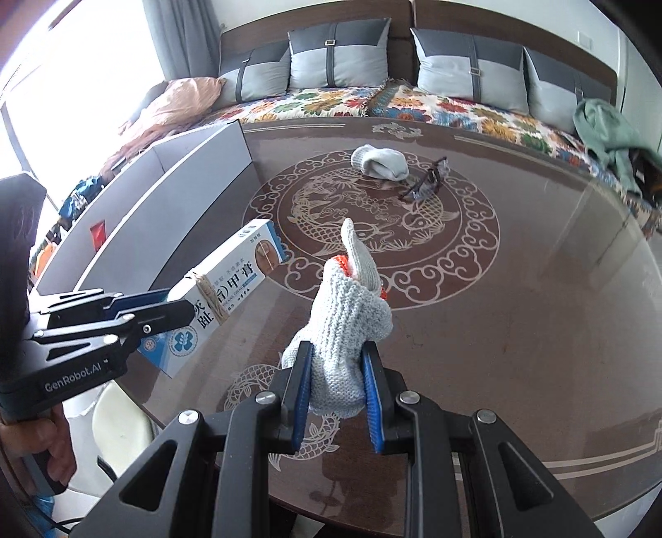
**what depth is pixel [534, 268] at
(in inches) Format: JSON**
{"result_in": 9.6}

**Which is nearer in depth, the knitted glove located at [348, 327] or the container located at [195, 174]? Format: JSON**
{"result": "knitted glove"}

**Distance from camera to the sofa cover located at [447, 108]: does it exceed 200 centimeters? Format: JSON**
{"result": false}

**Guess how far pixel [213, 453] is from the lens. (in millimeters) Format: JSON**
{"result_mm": 62}

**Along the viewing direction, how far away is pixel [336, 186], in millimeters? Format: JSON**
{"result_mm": 369}

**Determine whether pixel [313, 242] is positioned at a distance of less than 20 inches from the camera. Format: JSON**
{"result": true}

